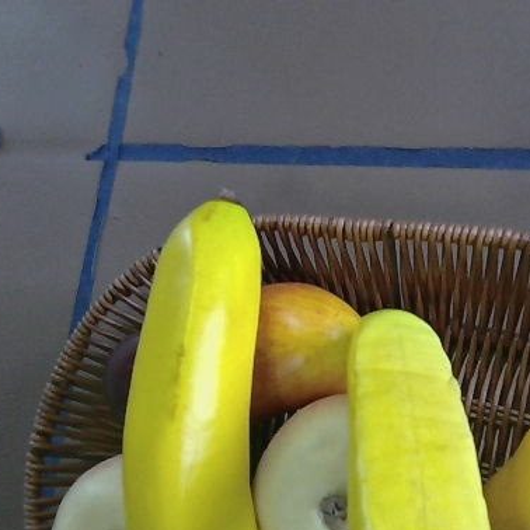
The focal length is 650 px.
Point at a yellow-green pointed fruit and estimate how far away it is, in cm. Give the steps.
Position in the image: (418, 518)
Edges: (348, 495), (481, 489)
Apparent span = sqrt((481 - 348)^2 + (495 - 489)^2) = 133 px
Real span: about 2.7 cm
Distance = focal length * real span / apparent span = 650 * 2.7 / 133 = 13.2 cm
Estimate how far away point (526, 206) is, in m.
0.29
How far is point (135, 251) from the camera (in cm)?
35.2
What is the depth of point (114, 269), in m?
0.35
